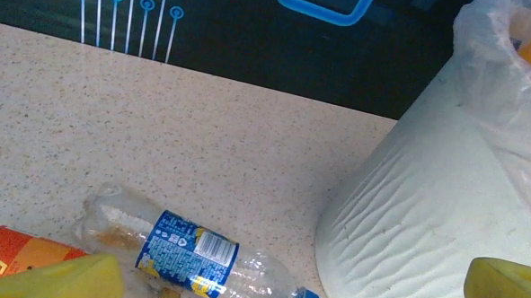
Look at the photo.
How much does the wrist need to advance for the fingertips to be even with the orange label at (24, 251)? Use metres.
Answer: 0.116 m.
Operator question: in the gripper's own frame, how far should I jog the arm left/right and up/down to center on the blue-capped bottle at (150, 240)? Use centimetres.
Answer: You'd move 12.0 cm left and 13.2 cm down.
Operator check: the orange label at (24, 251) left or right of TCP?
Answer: Left.
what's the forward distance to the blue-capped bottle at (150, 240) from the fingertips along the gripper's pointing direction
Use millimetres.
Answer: The blue-capped bottle at (150, 240): 157 mm.
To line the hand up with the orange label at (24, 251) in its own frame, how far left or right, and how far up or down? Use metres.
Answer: It's 0.193 m left and 0.108 m down in the gripper's frame.
